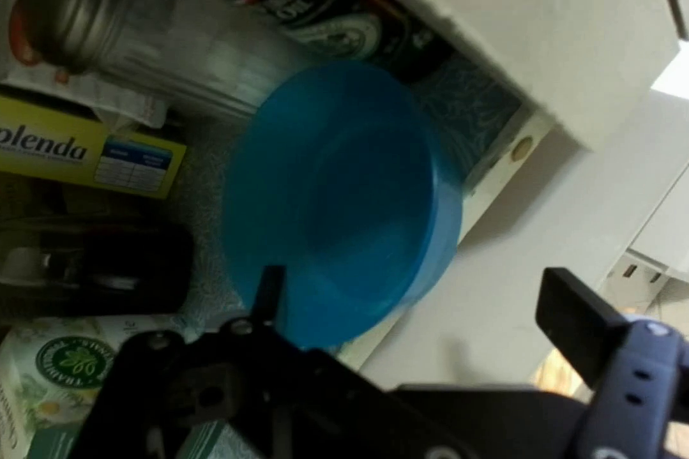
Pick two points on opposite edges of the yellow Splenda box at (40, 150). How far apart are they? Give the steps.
Physical size ≈ 4.6 cm
Endpoints: (35, 177), (50, 108)
Apparent size = √((50 − 35)² + (177 − 108)²) = 71 px
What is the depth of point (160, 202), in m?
0.363
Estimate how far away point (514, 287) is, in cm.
27.7
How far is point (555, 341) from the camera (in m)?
0.148
